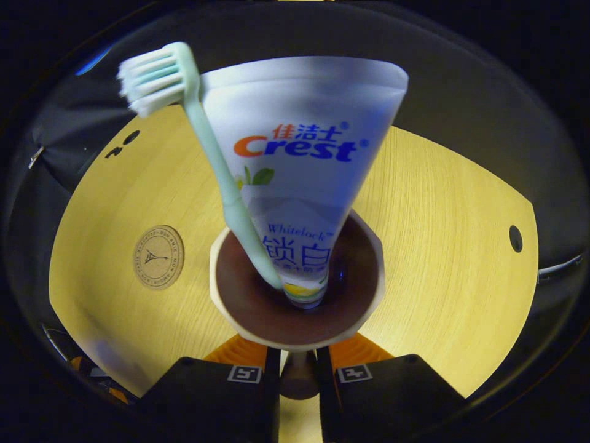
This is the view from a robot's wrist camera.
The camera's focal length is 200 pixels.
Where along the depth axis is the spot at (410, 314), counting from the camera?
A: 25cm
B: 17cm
B: 17cm
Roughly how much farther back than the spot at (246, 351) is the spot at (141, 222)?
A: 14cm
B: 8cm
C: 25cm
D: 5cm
A: 14cm
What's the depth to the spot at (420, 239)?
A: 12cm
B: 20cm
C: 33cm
B: 20cm
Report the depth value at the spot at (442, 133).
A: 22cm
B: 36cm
A: 22cm
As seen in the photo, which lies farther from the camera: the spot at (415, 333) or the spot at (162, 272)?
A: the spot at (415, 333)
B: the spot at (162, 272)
B: the spot at (162, 272)
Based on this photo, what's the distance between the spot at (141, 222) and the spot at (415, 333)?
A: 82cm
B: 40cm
B: 40cm
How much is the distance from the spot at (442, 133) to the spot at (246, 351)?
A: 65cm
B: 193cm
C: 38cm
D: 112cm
C: 38cm
